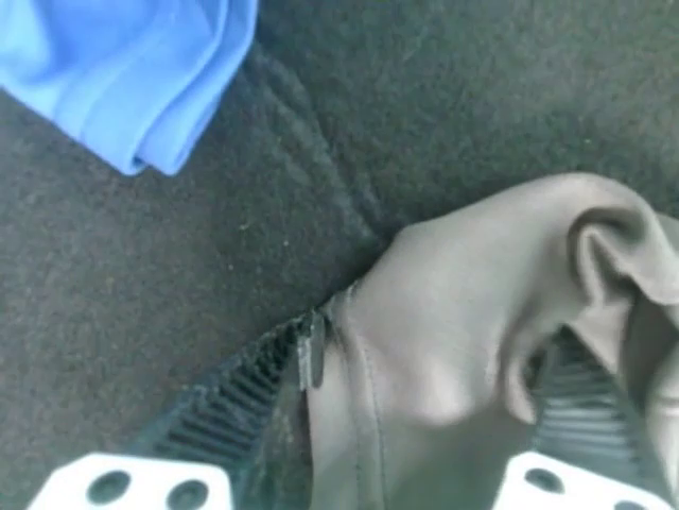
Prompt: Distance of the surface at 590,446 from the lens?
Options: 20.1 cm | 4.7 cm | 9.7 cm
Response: 9.7 cm

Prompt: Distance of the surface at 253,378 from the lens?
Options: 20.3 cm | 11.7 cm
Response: 11.7 cm

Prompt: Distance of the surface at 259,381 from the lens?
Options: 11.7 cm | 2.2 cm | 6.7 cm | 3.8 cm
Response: 11.7 cm

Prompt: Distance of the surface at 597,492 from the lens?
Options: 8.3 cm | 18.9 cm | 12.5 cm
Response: 8.3 cm

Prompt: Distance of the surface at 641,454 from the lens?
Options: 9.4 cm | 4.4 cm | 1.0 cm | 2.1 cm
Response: 9.4 cm

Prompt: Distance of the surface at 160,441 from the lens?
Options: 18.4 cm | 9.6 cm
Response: 9.6 cm

